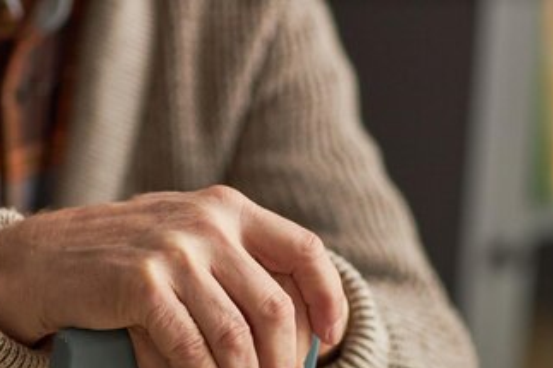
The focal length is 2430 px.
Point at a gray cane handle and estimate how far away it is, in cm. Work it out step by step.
Pixel: (113, 360)
Opposite edges: (52, 360), (315, 360)
Apparent span = 315 - 52 = 263 px
Physical span ≈ 12.7 cm
Distance = focal length × physical span / apparent span = 2430 × 12.7 / 263 = 117.3 cm
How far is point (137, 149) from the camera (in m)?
1.527
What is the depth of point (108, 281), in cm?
117.3
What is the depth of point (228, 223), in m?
1.200
